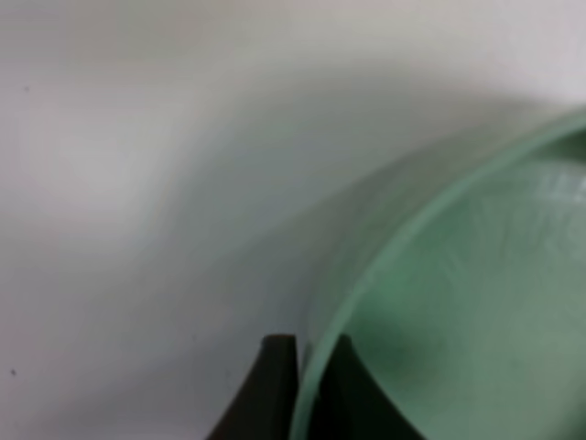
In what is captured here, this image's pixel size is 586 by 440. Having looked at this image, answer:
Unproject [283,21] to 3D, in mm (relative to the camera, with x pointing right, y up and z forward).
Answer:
(-4, 50, 139)

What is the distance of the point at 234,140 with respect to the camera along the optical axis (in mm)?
145

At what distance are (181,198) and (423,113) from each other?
67 mm

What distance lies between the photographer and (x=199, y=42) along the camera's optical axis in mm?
141

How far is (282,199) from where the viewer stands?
0.148 metres

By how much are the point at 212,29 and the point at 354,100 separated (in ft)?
0.130

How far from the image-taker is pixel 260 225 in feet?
0.490

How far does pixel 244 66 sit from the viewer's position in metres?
0.141

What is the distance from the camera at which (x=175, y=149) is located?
0.146 metres

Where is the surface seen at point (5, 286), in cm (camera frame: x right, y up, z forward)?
(-8.0, -1.7, 15.4)

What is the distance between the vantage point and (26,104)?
14.5cm

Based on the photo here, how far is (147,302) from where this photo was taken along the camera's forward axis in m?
0.154

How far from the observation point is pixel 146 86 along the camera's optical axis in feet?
0.469

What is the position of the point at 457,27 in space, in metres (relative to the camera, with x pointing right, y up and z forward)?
(0.040, 0.049, 0.141)

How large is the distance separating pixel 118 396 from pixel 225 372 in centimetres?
3.2

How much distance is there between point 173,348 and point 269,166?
5.8 centimetres
